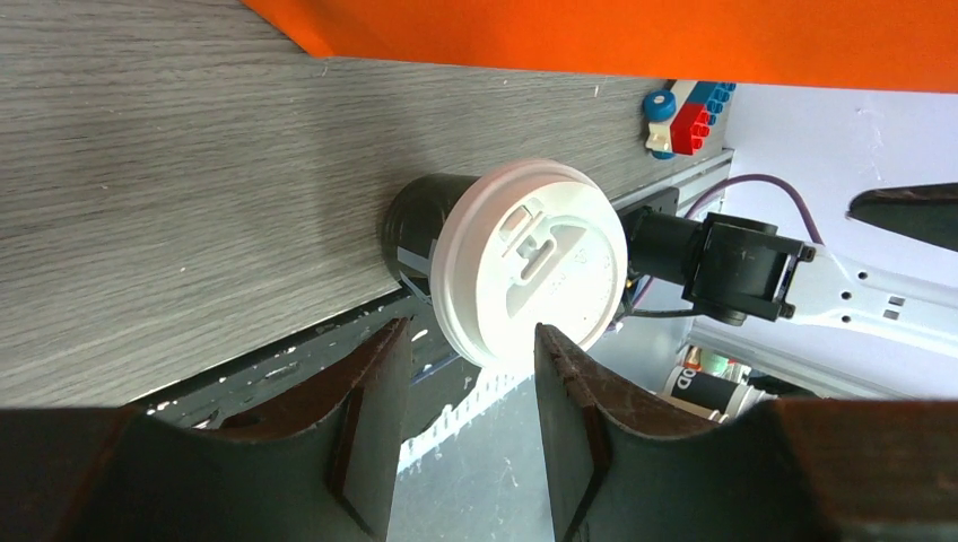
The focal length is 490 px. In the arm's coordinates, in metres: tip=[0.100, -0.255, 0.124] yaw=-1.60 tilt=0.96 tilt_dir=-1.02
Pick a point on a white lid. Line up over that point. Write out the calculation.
White lid: pixel (530, 245)
Where the gripper would land: (278, 249)
Gap right in the picture ≈ 0.050 m
Gap up in the picture ≈ 0.010 m
Picture right, in the arm's axes = (cos(yaw), sin(yaw)) = (cos(-1.60), sin(-1.60)) = (-0.029, -1.000)
Picture up, in the arm's axes = (-sin(yaw), cos(yaw)) = (1.000, -0.029)
Move = gap right * picture right + gap up * picture up = 0.050 * (-0.029, -1.000) + 0.010 * (1.000, -0.029) = (0.009, -0.050) m
Goal = tip + move = (0.100, -0.255) + (0.009, -0.050) = (0.109, -0.305) m
Length of the move = sqrt(0.009^2 + (-0.050)^2) = 0.051 m
Already lined up (within 0.02 m)? 0.051 >= 0.02, so no
